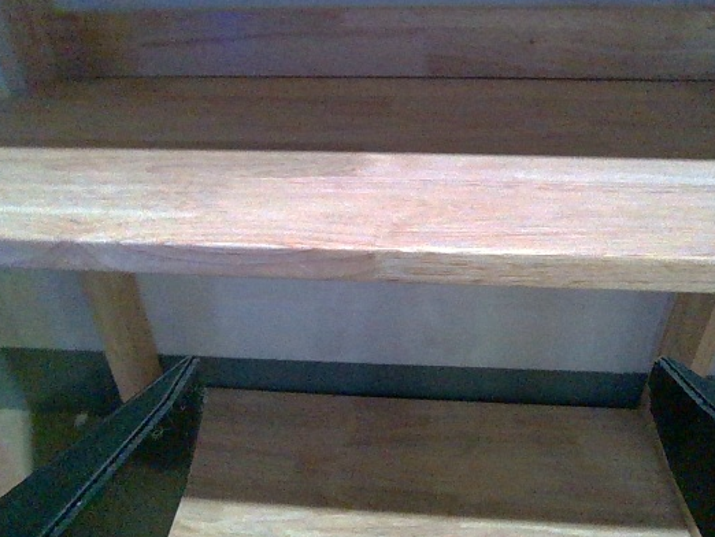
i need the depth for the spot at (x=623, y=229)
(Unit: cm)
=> 24.0 centimeters
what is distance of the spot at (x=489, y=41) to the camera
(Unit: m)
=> 0.445 meters
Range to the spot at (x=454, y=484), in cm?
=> 58.2 centimeters
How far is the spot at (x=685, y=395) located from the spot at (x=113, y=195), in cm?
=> 27.4 centimeters
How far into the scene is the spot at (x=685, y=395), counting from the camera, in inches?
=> 3.5 inches
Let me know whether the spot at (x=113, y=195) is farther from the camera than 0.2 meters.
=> yes
